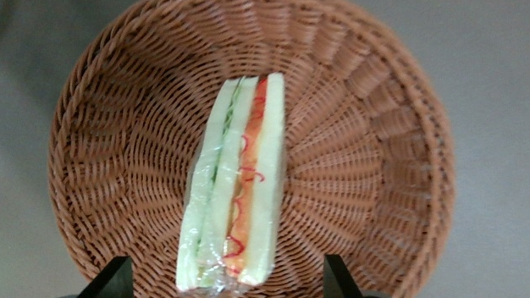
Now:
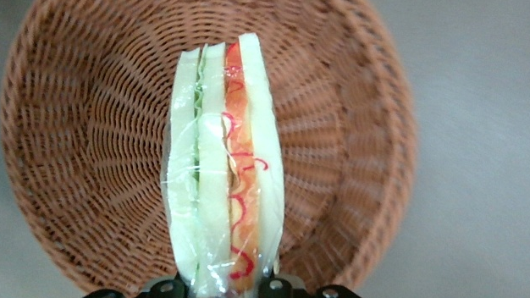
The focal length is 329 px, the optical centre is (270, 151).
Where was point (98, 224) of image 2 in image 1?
[120, 226]
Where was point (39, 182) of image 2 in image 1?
[76, 178]
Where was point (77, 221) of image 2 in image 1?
[102, 221]
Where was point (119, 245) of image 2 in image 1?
[135, 249]
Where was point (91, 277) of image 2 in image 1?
hidden
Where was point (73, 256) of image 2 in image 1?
[92, 255]
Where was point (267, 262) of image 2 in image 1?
moved
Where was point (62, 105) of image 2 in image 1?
[115, 107]
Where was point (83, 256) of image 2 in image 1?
[102, 257]
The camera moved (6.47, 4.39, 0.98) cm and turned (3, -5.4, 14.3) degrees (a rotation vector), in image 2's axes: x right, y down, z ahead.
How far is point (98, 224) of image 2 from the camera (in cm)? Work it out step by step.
Match in image 1: (120, 226)
Lens distortion: small
Corrected for the turn = (120, 226) rotated by (-3, 5.4, -14.3) degrees = (178, 272)
Disparity in x = 178 − 98 = 80 px
Pixels from centre = 178 − 270 = -92 px
Depth = (focal length × move right − pixels from centre × move ahead) / disparity = (329 × 6.47 − (-92) × 0.98) / 80 = (2128.63 − (-90.16)) / 80 = 2218.79 / 80 = 27.7 cm
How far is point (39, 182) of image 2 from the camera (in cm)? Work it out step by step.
Match in image 1: (76, 178)
Lens distortion: small
Corrected for the turn = (76, 178) rotated by (-3, 5.4, -14.3) degrees = (128, 235)
Disparity in x = 128 − 39 = 89 px
Pixels from centre = 128 − 270 = -142 px
Depth = (focal length × move right − pixels from centre × move ahead) / disparity = (329 × 6.47 − (-142) × 0.98) / 89 = (2128.63 − (-139.16)) / 89 = 2267.79 / 89 = 25.5 cm
